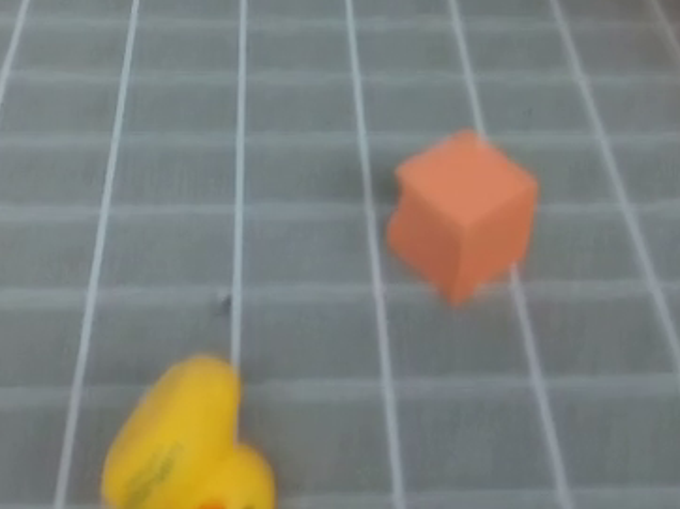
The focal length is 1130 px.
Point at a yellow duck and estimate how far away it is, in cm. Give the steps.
Location: (179, 474)
Edge pixels: (127, 422), (272, 483)
Apparent size = √((272 − 127)² + (483 − 422)²) = 157 px
Physical size ≈ 4.4 cm
Depth = focal length × physical size / apparent size = 1130 × 4.4 / 157 = 31.7 cm
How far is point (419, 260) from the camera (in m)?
0.398
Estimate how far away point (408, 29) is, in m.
0.526
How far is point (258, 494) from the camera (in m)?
0.304
